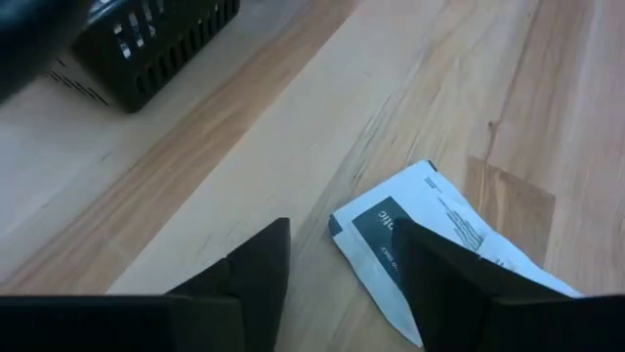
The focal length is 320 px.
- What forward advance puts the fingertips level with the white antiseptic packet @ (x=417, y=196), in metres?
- Roughly 0.023 metres ahead of the tips.
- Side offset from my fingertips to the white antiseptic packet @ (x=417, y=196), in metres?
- 0.032 metres right, roughly.
